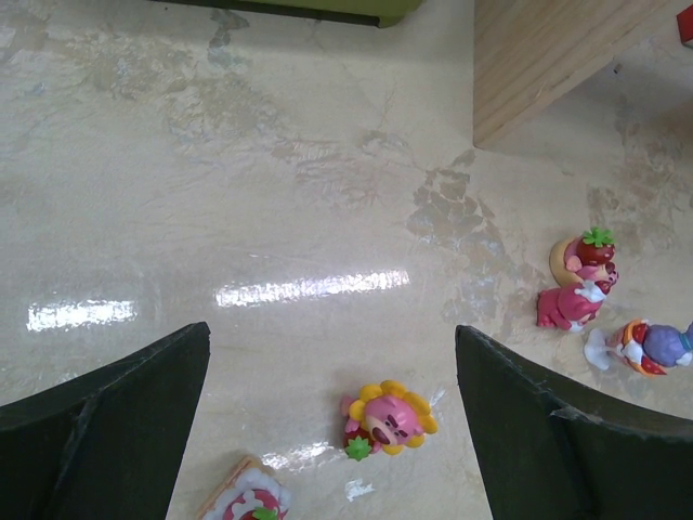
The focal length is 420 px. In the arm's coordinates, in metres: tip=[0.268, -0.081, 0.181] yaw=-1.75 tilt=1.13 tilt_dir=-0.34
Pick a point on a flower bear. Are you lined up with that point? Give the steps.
Flower bear: at (392, 419)
Spot straight below the gripper: (261, 354)
Error right in the picture ≈ 0.079 m
Error up in the picture ≈ -0.043 m
Picture right, in the arm's axes = (cos(yaw), sin(yaw)) = (cos(-1.75), sin(-1.75)) = (-0.178, -0.984)
Picture up, in the arm's axes = (-sin(yaw), cos(yaw)) = (0.984, -0.178)
Move = error right * picture right + error up * picture up = 0.079 * (-0.178, -0.984) + (-0.043) * (0.984, -0.178) = (-0.056, -0.070) m
New position = tip + move = (0.268, -0.081) + (-0.056, -0.070) = (0.212, -0.151) m
Length of the move = sqrt((-0.056)^2 + (-0.070)^2) = 0.090 m
Lined up (within 0.02 m)? 0.090 >= 0.02, so no
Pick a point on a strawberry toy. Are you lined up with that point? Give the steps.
Strawberry toy: at (255, 504)
Spot straight below the gripper: (261, 354)
Error right in the picture ≈ -0.006 m
Error up in the picture ≈ -0.083 m
Picture right, in the arm's axes = (cos(yaw), sin(yaw)) = (cos(-1.75), sin(-1.75)) = (-0.178, -0.984)
Picture up, in the arm's axes = (-sin(yaw), cos(yaw)) = (0.984, -0.178)
Move = error right * picture right + error up * picture up = -0.006 * (-0.178, -0.984) + (-0.083) * (0.984, -0.178) = (-0.081, 0.021) m
New position = tip + move = (0.268, -0.081) + (-0.081, 0.021) = (0.187, -0.060) m
Length of the move = sqrt((-0.081)^2 + 0.021^2) = 0.084 m
Lined up (within 0.02 m)? 0.084 >= 0.02, so no
